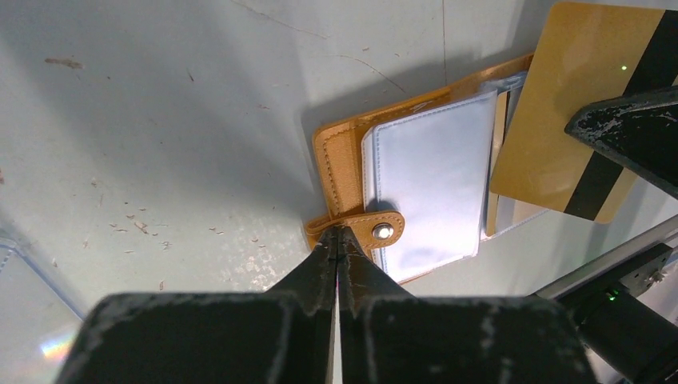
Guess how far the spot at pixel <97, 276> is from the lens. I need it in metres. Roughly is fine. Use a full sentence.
In camera coordinates, the spot at pixel <97, 276> has a depth of 0.12 m.
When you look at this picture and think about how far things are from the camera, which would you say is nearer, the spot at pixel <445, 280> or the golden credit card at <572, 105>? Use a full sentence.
Of the two, the spot at pixel <445, 280> and the golden credit card at <572, 105>, the one nearest the camera is the golden credit card at <572, 105>.
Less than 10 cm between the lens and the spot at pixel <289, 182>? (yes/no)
No
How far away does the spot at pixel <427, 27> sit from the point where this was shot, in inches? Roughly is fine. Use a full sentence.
In camera coordinates, the spot at pixel <427, 27> has a depth of 5 in.
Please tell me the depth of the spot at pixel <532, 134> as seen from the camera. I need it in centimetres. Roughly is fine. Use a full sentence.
The range from the camera to the spot at pixel <532, 134> is 15 cm.
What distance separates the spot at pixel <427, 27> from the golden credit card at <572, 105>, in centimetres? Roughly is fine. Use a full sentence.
As the crow flies, the spot at pixel <427, 27> to the golden credit card at <572, 105> is 7 cm.
